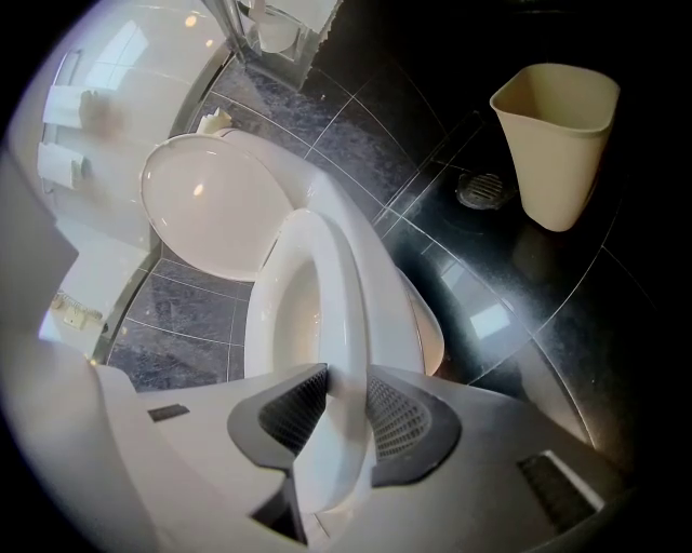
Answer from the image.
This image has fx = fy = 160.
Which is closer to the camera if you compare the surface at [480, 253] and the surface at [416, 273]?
The surface at [480, 253]

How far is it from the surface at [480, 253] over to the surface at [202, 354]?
About 92.3 cm

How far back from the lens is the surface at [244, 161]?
About 25.9 cm

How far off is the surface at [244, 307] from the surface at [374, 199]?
About 75.7 cm

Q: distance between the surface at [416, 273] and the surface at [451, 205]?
About 26.6 cm

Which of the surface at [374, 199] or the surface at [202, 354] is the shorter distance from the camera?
The surface at [202, 354]

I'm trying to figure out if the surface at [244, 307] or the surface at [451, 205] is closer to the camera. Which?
The surface at [451, 205]

